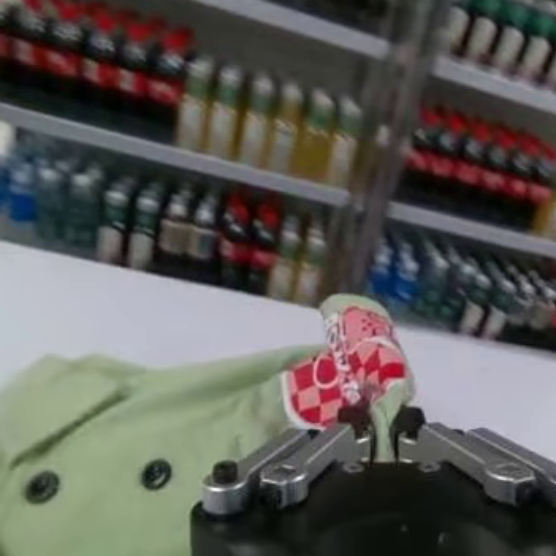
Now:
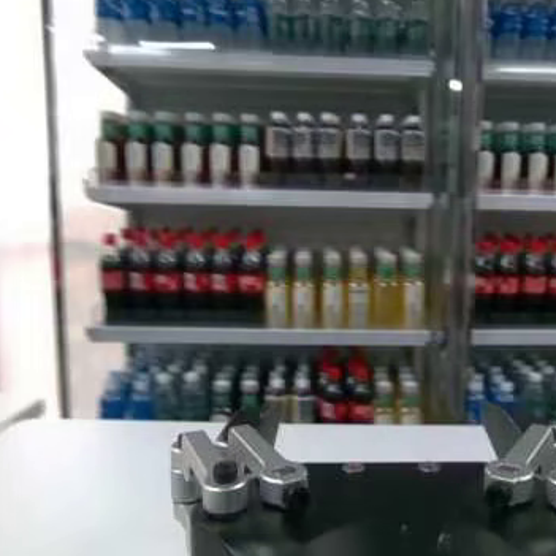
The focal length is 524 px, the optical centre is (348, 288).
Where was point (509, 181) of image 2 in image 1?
[475, 52]
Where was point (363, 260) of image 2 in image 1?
[297, 99]
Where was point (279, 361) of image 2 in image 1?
[186, 186]
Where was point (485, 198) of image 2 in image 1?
[443, 64]
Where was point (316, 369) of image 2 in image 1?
[223, 204]
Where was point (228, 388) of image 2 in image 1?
[124, 203]
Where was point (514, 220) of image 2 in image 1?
[465, 97]
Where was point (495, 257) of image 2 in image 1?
[436, 133]
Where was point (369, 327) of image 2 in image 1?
[289, 173]
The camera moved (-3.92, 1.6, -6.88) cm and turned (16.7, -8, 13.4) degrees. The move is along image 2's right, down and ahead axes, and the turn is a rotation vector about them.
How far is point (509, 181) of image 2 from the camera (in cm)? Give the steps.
Match in image 1: (475, 52)
Lens distortion: small
Corrected for the turn = (475, 52) rotated by (-16.7, 8, -13.4) degrees = (501, 183)
Disparity in x = 501 − 509 = -8 px, too small to triangulate
Estimated depth ≈ 139.8 cm
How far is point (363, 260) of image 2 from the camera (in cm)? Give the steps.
Match in image 1: (297, 99)
Lens distortion: small
Corrected for the turn = (297, 99) rotated by (-16.7, 8, -13.4) degrees = (348, 266)
Disparity in x = 348 − 363 = -15 px
Pixels from centre = 348 − 348 = 0 px
Depth = (focal length × move right − pixels from centre × move ahead) ÷ disparity = (524 × (-3.92) − 0 × (-6.88)) ÷ (-15) = (-2054.08 − 0) ÷ (-15) = -2054.08 ÷ (-15) = 136.9 cm
